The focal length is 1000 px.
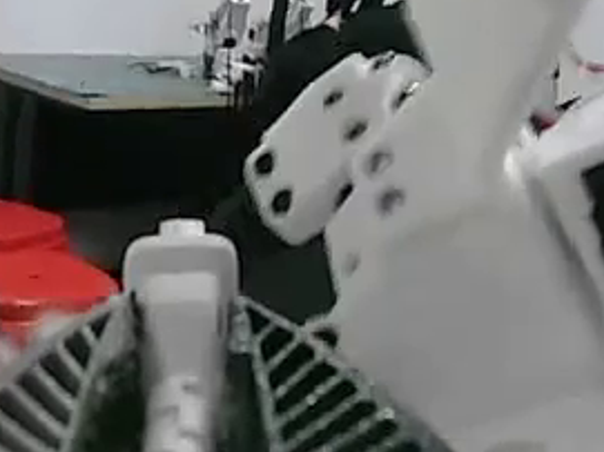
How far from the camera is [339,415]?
10.3 cm

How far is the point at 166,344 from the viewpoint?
0.123 metres

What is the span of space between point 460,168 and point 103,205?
246.6 cm

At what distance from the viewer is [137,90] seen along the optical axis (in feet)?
7.189

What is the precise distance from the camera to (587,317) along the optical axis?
168mm

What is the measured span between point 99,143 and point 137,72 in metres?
0.222

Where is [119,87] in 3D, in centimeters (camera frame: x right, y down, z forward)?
(-40.7, -30.6, 220.3)

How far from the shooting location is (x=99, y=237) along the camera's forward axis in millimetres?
2585

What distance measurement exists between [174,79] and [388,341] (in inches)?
89.98

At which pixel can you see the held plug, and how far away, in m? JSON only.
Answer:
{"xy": [179, 263], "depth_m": 0.129}

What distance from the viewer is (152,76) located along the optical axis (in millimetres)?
2413

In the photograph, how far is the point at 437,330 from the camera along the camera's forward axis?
17.3 centimetres

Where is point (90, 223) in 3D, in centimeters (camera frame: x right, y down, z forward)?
(-54.4, -0.4, 256.6)

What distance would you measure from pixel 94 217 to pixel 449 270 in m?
2.463

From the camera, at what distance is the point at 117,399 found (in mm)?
112
